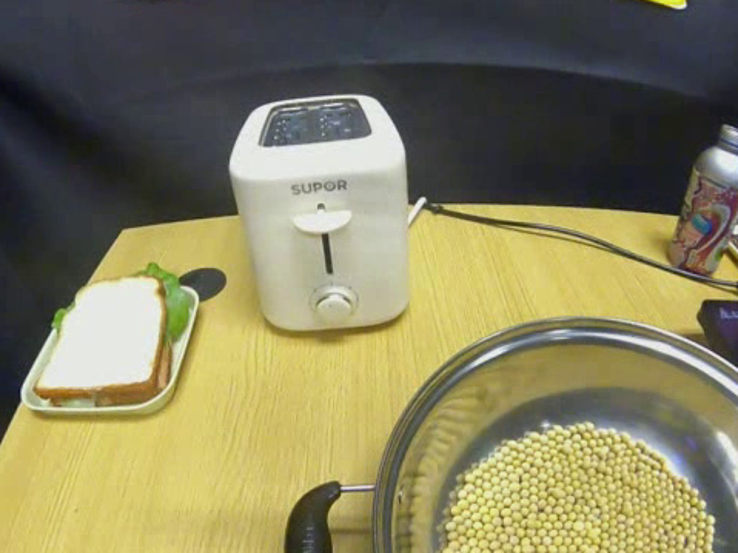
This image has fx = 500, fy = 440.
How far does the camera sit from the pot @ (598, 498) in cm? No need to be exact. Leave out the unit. 25
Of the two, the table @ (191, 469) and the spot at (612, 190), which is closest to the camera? table @ (191, 469)
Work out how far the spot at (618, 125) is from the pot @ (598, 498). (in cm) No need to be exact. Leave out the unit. 57
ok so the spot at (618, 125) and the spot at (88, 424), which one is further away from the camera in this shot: spot at (618, 125)
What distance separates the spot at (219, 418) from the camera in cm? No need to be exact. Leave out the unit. 32
